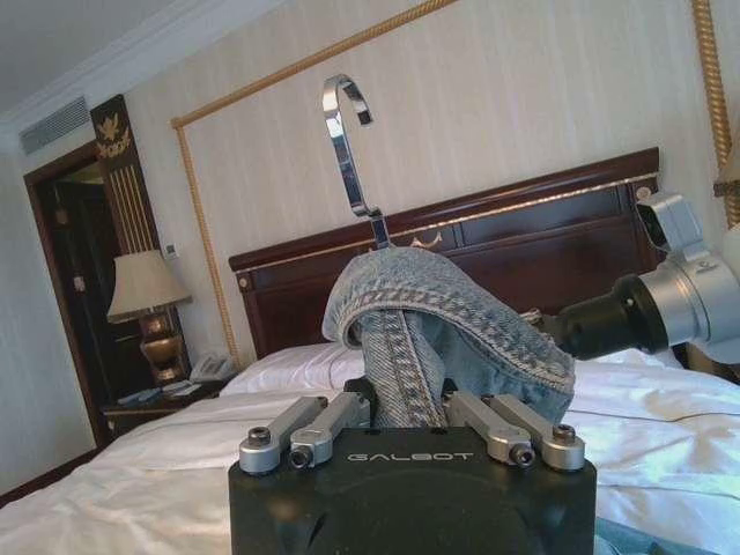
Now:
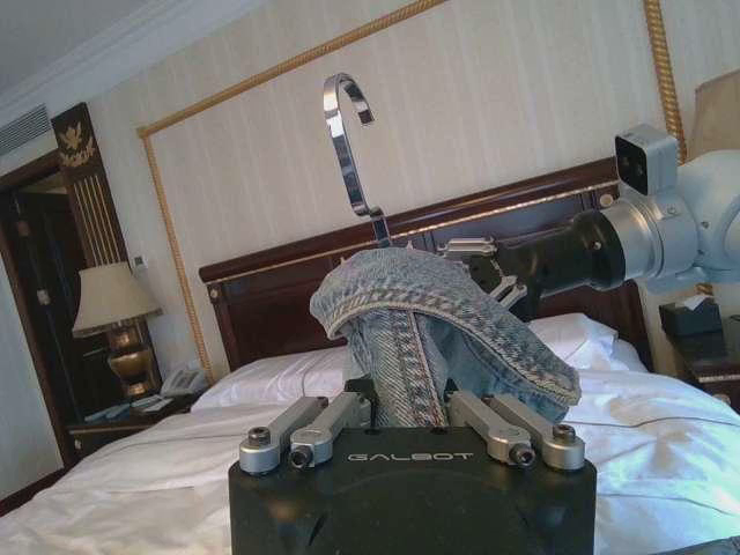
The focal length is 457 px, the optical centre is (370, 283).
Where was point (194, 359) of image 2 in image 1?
[223, 346]
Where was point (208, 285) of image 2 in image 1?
[237, 274]
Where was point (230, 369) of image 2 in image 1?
[257, 357]
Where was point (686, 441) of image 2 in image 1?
[728, 437]
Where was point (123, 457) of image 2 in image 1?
[156, 437]
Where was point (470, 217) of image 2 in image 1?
[501, 210]
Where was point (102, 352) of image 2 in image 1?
[135, 337]
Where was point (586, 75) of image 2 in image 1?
[626, 65]
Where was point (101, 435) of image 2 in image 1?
[133, 417]
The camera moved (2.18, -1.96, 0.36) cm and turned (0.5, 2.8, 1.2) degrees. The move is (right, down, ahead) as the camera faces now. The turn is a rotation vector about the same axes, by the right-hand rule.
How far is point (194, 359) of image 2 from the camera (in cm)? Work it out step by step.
Same point in image 1: (223, 346)
Lens distortion: small
With the camera's turn undone = (223, 346) rotated by (-0.5, -2.8, -1.2) degrees = (199, 355)
Parallax in x = 199 − 194 = 5 px, too small to triangulate
Depth by eye ≈ 256.8 cm
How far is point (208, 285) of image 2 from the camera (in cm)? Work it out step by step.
Same point in image 1: (237, 274)
Lens distortion: small
With the camera's turn undone = (237, 274) rotated by (-0.5, -2.8, -1.2) degrees = (212, 281)
Parallax in x = 212 − 208 = 4 px, too small to triangulate
Depth by eye ≈ 233.5 cm
